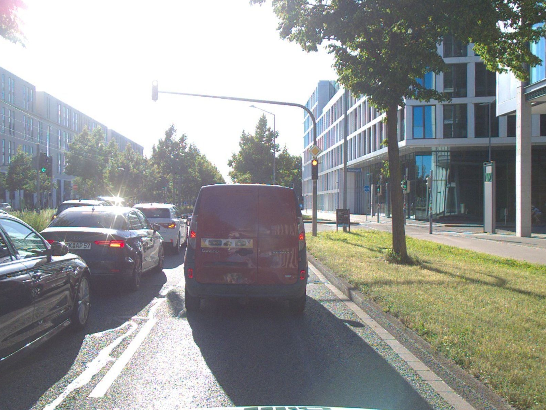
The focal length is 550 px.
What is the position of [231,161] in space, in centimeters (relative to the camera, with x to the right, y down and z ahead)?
(-529, -527, 6944)

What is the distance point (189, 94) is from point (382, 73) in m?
11.9

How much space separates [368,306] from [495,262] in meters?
8.17

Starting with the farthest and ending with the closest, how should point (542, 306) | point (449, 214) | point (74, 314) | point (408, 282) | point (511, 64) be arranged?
point (449, 214)
point (511, 64)
point (408, 282)
point (542, 306)
point (74, 314)

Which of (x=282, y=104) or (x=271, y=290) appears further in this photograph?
(x=282, y=104)

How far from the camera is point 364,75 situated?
14.6 metres

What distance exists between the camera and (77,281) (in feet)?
20.6

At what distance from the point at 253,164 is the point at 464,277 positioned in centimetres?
5659

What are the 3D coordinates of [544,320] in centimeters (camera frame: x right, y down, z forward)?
(335, 136, 692)

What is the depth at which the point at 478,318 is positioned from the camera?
6994 mm

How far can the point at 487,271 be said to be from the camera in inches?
482

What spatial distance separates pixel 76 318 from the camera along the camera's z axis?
6.35 meters

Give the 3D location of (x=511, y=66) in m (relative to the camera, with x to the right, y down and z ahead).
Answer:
(5.34, -2.97, 12.47)

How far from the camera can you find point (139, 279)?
31.5ft

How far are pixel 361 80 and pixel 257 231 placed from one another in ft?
26.1

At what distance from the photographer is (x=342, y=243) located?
63.9 feet

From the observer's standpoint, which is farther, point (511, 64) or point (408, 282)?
point (511, 64)

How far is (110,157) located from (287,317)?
73.4 metres

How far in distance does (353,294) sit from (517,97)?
80.9 ft

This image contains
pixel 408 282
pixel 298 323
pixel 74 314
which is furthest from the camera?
pixel 408 282

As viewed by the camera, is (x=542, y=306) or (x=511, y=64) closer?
(x=542, y=306)

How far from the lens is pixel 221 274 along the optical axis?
7.50 metres

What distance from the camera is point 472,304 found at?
8.03 meters
